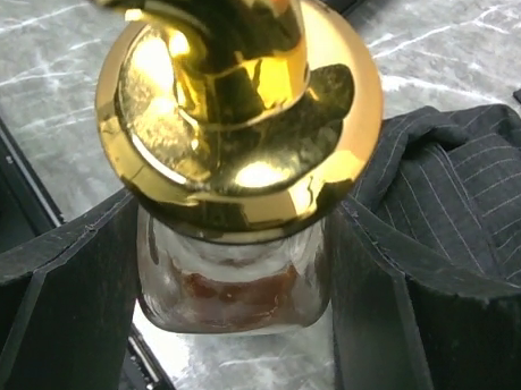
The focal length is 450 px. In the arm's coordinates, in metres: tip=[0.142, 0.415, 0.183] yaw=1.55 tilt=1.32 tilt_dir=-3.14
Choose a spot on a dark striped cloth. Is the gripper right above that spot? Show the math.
Dark striped cloth: pixel (497, 197)
Where the gripper would land: (235, 194)
Gap right in the image ≈ 0.137 m
Gap up in the image ≈ 0.033 m
Image right, in the arm's axes = (cos(yaw), sin(yaw)) = (cos(1.55), sin(1.55)) = (0.021, 1.000)
Image up, in the arm's axes = (-sin(yaw), cos(yaw)) = (-1.000, 0.021)
Move = gap right × image right + gap up × image up = 0.137 × (0.021, 1.000) + 0.033 × (-1.000, 0.021) = (-0.030, 0.138) m
Target = tip + move = (0.142, 0.415) + (-0.030, 0.138) = (0.112, 0.553) m
Distance to move = √((-0.030)² + 0.138²) = 0.141 m
Lined up (within 0.02 m)? 0.141 ≥ 0.02, so no
